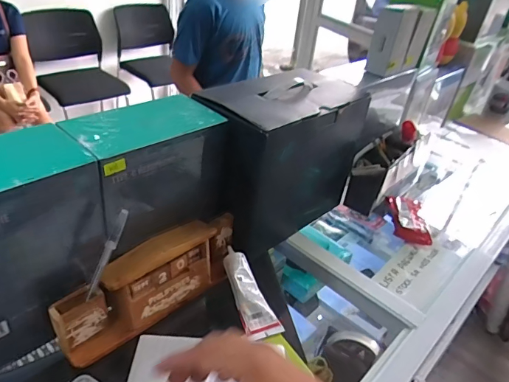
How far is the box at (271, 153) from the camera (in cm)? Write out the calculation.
Endpoints: (210, 87), (258, 256)
Actual size: about 25.4 cm
Size in pixels = sqrt((258 - 210)^2 + (256 - 87)^2) = 176 px
Focal length: about 410 px
Distance from the camera = focal length * actual size / size in pixels = 410 * 25.4 / 176 = 59.2 cm
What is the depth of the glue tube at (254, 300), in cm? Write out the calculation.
Endpoints: (227, 246), (275, 335)
Actual size: about 12.3 cm
Size in pixels = sqrt((275 - 227)^2 + (335 - 246)^2) = 101 px
Distance from the camera = focal length * actual size / size in pixels = 410 * 12.3 / 101 = 49.9 cm
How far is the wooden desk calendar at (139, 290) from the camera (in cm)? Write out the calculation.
Endpoints: (58, 342), (232, 227)
Actual size: about 24.2 cm
Size in pixels = sqrt((232 - 58)^2 + (342 - 227)^2) = 209 px
Distance from the camera = focal length * actual size / size in pixels = 410 * 24.2 / 209 = 47.5 cm
